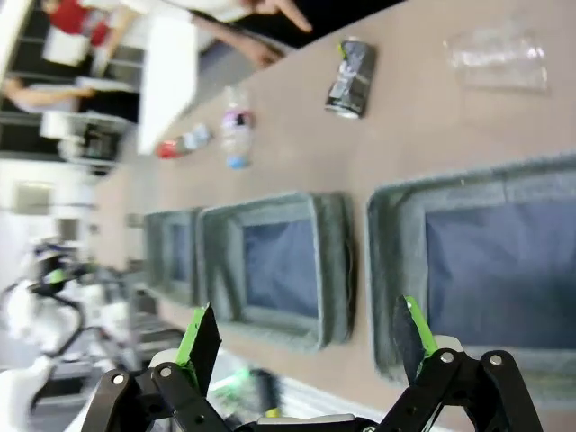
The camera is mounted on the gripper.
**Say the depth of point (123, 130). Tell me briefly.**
About 4.204m.

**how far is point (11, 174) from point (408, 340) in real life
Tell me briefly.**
Around 5.798m, point to point.

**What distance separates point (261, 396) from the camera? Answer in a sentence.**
It's about 0.781m away.

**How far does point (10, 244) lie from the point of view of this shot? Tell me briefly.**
3.817m or so.

